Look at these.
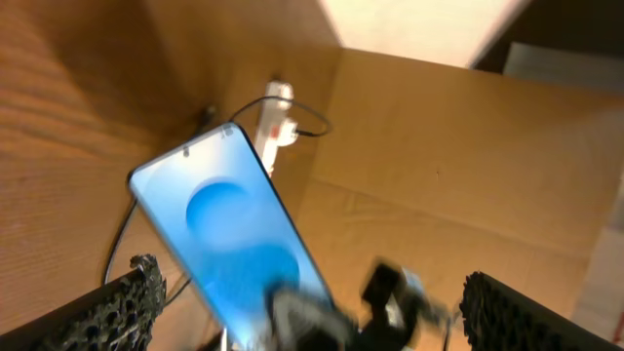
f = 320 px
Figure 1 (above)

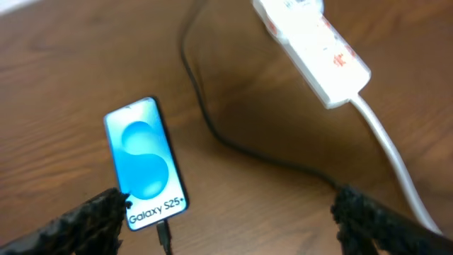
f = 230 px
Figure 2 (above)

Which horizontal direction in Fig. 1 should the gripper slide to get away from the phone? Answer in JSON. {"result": "right"}
